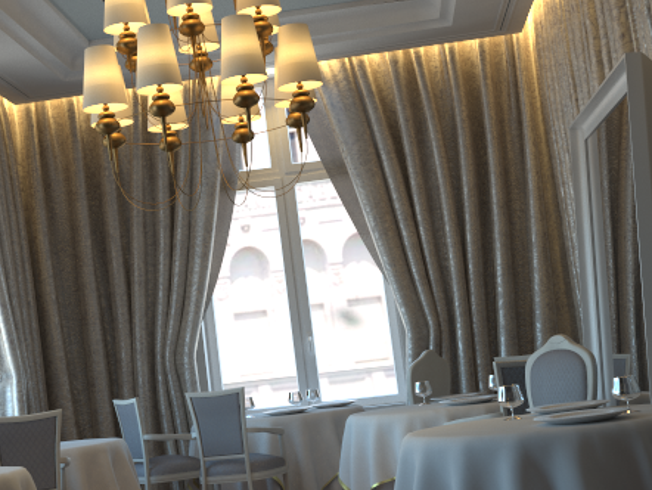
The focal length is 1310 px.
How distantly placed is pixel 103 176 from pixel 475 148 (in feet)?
11.7

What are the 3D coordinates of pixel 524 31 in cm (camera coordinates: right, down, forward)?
(187, -203, 1256)

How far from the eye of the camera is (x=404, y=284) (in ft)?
39.9

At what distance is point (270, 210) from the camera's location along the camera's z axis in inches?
763

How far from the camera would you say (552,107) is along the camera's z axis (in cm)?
1168

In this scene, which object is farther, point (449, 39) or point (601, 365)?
point (449, 39)

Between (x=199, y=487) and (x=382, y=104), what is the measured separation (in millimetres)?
4089

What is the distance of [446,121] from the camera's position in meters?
12.6

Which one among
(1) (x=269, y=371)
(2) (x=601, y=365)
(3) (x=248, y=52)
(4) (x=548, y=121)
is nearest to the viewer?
(3) (x=248, y=52)

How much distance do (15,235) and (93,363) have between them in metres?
1.43

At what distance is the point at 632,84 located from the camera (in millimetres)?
6908

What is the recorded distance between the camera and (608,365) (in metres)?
8.63

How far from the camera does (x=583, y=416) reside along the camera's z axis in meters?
5.80

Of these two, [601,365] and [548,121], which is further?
[548,121]

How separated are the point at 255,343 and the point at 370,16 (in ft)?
27.5

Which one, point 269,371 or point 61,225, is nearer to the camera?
point 61,225

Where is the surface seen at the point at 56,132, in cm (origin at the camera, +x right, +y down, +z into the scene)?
(-268, -112, 1282)

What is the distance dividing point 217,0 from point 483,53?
2868mm

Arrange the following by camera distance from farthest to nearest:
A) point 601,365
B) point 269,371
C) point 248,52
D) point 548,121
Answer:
point 269,371 > point 548,121 > point 601,365 > point 248,52

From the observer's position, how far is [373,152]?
1240 centimetres

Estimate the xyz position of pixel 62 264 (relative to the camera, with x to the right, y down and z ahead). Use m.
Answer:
(-2.58, 0.20, 12.72)

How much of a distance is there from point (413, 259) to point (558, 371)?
4808mm

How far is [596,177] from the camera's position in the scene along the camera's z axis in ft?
28.5
